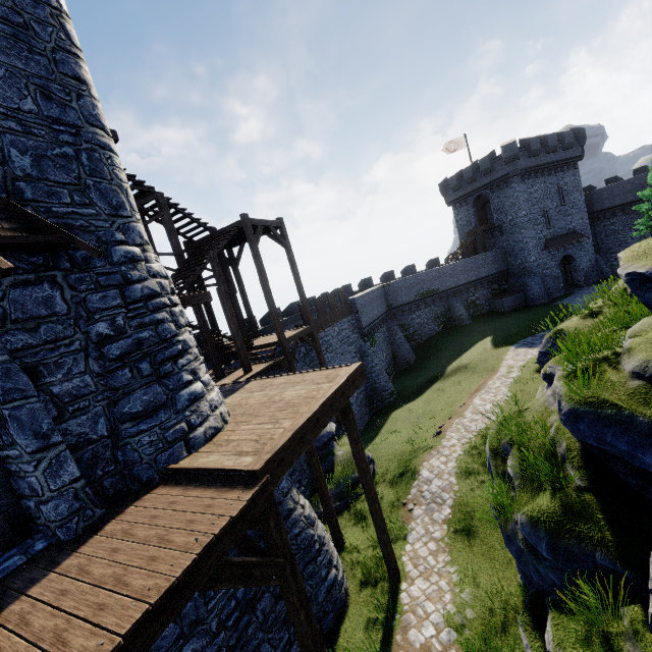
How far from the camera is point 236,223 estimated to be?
1494 centimetres

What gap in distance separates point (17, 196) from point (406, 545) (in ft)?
42.5

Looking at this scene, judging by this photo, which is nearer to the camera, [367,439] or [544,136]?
[367,439]

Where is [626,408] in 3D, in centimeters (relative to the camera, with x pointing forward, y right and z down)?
(536, 494, 135)

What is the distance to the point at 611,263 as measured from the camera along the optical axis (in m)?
41.0

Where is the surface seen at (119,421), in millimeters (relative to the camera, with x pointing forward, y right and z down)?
(6203, -3925, 1812)

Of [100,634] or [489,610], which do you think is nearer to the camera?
[100,634]

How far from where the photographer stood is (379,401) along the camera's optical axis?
1018 inches

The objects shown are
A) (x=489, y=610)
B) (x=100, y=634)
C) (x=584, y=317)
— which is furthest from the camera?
(x=584, y=317)

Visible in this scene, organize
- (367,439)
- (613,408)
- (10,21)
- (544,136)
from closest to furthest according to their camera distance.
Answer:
(613,408) → (10,21) → (367,439) → (544,136)

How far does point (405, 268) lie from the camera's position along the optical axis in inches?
1533

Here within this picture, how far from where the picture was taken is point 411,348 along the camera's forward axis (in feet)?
109

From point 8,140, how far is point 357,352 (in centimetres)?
2217

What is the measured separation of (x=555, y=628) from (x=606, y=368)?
450 cm

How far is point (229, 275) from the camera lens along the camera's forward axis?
52.3 feet

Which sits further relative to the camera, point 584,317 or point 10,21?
point 584,317

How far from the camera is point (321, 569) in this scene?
8305 millimetres

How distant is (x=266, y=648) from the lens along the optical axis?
683 cm

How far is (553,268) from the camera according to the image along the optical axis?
36.4 meters

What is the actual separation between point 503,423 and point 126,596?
27.5ft

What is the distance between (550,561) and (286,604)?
176 inches

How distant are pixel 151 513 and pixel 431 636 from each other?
6.89 m

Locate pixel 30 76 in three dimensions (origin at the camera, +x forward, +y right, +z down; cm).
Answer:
(605, -549, -462)
